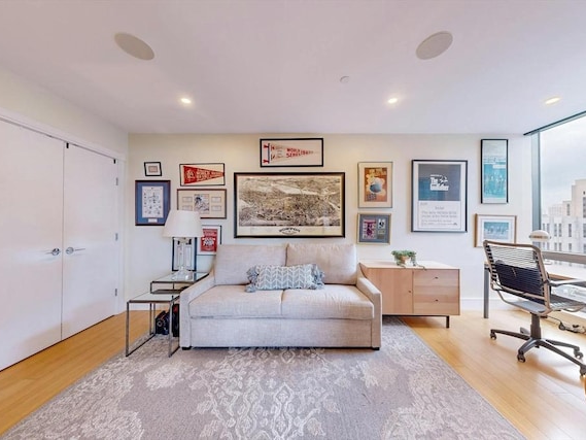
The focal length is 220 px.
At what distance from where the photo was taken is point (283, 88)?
81.2 inches

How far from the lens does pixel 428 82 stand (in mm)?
1941

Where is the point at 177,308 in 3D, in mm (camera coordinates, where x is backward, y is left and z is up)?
(-2472, 1241, -959)

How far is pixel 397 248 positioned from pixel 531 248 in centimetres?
140

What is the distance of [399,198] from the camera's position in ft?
10.1

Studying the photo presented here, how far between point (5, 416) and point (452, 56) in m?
3.84

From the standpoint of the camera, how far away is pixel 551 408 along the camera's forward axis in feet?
4.57

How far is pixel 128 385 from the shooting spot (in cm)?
167

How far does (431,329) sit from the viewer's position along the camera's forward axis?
250 centimetres

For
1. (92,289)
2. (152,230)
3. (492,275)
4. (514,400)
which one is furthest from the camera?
(152,230)

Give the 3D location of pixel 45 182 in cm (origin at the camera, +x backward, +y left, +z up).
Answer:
(-220, 234, 35)

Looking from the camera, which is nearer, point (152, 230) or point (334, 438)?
point (334, 438)

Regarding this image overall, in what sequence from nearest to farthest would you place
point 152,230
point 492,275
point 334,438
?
point 334,438 → point 492,275 → point 152,230

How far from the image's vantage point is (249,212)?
122 inches

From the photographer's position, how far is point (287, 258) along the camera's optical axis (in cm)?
280

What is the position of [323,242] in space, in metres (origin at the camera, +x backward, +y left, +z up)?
(-3.10, -0.44, -0.31)

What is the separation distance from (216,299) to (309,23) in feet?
7.51

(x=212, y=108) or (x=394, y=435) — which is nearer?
(x=394, y=435)

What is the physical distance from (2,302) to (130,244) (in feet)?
4.27

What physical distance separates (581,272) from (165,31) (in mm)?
4536

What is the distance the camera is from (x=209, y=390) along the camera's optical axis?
1611 millimetres

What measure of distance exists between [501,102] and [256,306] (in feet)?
10.5

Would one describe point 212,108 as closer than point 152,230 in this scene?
Yes
